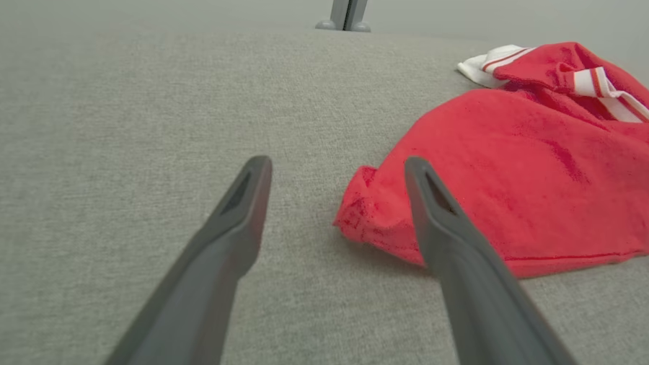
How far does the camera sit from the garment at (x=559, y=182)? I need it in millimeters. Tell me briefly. The distance from the camera to the garment at (x=559, y=182) is 186 millimeters.
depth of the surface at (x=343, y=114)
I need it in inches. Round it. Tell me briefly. From the lens, the surface at (x=343, y=114) is about 9 inches away.
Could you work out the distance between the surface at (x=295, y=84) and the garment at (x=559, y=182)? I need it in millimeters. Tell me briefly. The distance from the surface at (x=295, y=84) to the garment at (x=559, y=182) is 184 millimeters.
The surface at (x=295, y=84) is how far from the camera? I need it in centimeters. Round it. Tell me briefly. The camera is separated from the surface at (x=295, y=84) by 26 centimeters.
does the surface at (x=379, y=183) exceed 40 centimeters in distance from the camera no
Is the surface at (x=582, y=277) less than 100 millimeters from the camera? no
